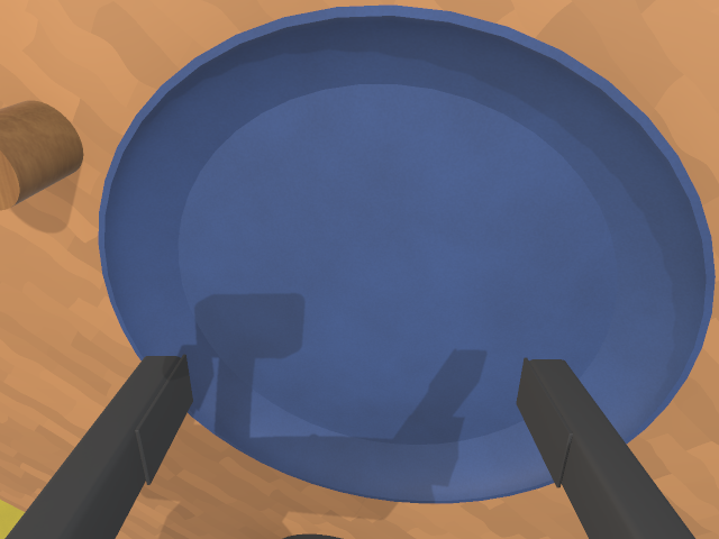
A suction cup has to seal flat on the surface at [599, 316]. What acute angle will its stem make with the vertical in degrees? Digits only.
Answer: 0
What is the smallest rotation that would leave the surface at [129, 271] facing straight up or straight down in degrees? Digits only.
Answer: 46
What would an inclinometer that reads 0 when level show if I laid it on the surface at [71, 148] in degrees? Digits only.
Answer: 90
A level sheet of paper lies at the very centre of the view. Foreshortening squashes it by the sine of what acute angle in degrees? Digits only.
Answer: 55
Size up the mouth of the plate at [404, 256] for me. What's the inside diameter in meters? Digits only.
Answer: 0.20
